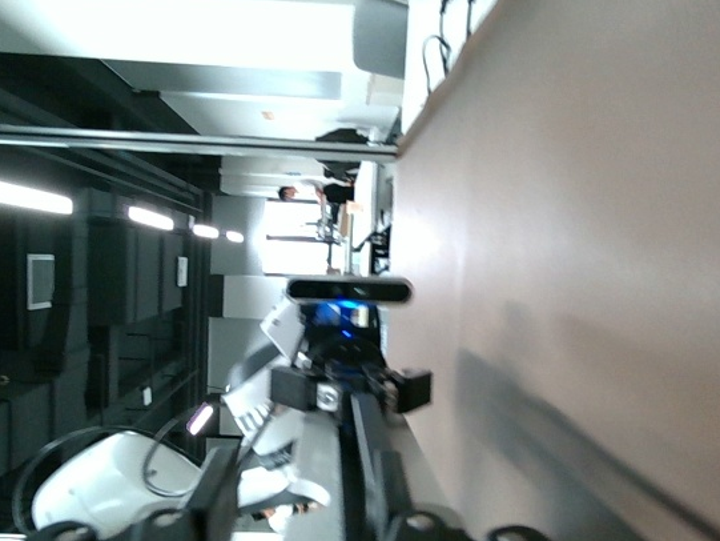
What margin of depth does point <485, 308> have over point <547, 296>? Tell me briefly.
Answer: Depth difference is 0.164 m.
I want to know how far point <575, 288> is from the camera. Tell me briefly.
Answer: 0.369 m.
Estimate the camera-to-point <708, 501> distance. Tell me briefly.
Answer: That's 0.225 m.
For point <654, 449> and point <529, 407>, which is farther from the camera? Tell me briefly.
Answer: point <529, 407>
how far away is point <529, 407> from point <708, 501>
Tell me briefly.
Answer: Around 0.218 m.
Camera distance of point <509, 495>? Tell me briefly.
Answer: Roughly 0.479 m from the viewpoint.
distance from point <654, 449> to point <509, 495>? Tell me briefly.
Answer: About 0.242 m, straight-line.
